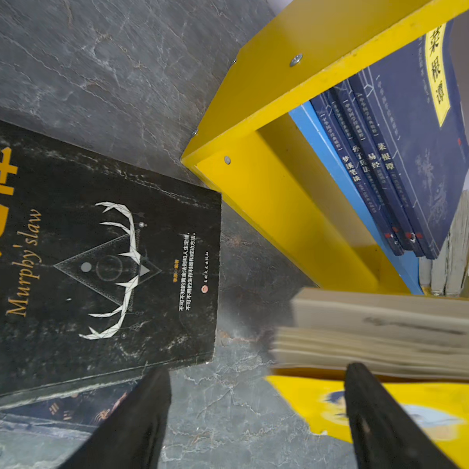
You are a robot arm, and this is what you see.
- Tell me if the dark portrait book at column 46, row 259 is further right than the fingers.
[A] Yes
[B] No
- [B]
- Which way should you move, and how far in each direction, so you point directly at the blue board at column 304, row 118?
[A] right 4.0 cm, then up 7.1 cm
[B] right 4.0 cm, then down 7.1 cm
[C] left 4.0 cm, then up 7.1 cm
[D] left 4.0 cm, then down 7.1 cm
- [A]
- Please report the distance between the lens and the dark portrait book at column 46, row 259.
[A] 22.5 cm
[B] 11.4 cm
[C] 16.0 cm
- [C]
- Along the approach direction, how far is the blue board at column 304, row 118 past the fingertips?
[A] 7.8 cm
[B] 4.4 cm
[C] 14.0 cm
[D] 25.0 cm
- [C]
